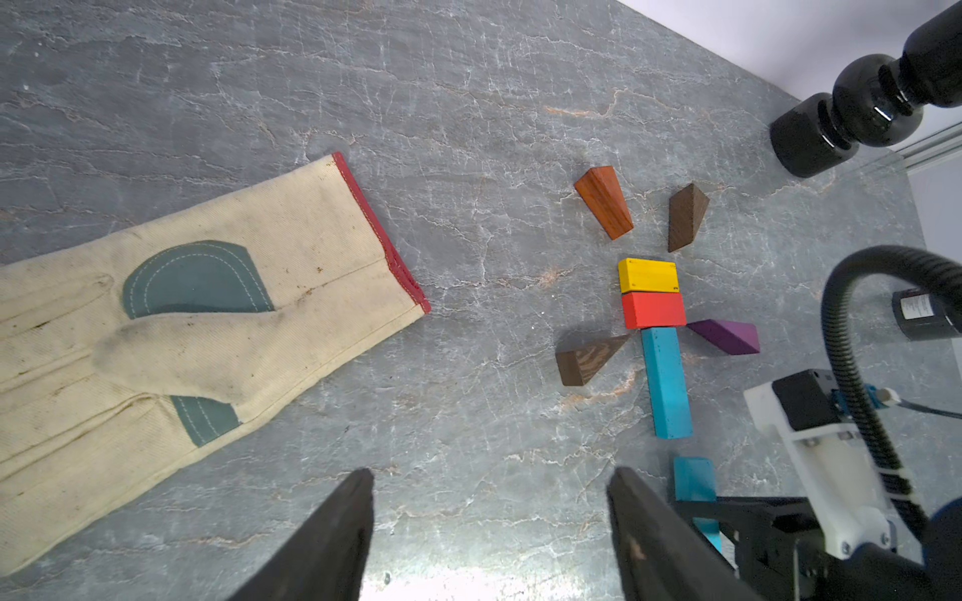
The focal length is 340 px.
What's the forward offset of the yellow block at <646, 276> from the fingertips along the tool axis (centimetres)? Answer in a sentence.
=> The yellow block at <646, 276> lies ahead of the gripper tips, along the gripper axis, by 23.0 centimetres.
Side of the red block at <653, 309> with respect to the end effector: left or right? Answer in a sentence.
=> Compared with the jaws, the red block at <653, 309> is off to the right.
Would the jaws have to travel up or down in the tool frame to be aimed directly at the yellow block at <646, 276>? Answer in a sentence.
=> In the gripper frame, the vertical direction toward the yellow block at <646, 276> is down.
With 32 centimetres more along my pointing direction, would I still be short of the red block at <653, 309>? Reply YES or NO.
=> NO
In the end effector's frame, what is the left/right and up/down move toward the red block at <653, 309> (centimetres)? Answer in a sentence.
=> Aligning the claw with the red block at <653, 309> in the end effector's frame takes 15.5 centimetres to the right and 6.3 centimetres down.
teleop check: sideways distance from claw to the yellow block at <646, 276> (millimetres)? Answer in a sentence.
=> The lateral shift required before the jaws line up with the yellow block at <646, 276> is 152 millimetres to the right.
